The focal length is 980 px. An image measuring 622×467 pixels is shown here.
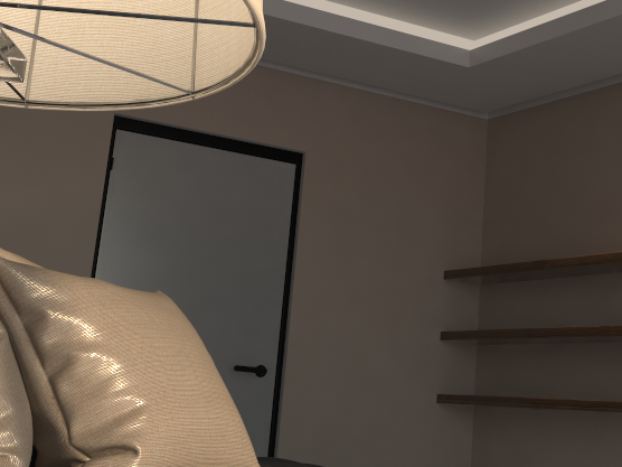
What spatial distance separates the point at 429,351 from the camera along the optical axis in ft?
17.2

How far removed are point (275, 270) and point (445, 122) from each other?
1.32m

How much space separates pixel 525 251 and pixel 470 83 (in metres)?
0.93

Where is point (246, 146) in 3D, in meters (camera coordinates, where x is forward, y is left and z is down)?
(5.01, 0.33, -0.45)

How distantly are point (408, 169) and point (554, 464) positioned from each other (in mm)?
1685

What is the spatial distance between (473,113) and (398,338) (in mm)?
1371

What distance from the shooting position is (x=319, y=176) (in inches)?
201

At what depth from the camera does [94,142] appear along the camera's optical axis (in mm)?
4660

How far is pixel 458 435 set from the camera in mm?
5233

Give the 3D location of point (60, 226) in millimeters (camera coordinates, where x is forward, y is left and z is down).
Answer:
(4551, 1138, -34)

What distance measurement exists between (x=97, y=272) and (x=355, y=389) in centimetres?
141

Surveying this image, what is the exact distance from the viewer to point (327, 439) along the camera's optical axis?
16.2 feet

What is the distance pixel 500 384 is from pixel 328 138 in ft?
5.15

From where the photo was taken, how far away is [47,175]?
455 centimetres

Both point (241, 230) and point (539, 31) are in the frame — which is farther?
point (241, 230)

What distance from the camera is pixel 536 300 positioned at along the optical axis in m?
5.04

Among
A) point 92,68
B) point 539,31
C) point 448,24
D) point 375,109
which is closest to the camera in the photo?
point 92,68

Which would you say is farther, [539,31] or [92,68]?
[539,31]

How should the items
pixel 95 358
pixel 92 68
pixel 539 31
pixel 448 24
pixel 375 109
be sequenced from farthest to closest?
1. pixel 375 109
2. pixel 448 24
3. pixel 539 31
4. pixel 95 358
5. pixel 92 68

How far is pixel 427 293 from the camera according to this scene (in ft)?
17.3

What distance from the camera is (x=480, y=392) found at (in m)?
5.27

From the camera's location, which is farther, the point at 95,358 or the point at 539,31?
the point at 539,31

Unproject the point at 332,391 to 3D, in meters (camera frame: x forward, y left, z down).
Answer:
(4.98, -0.11, 0.79)
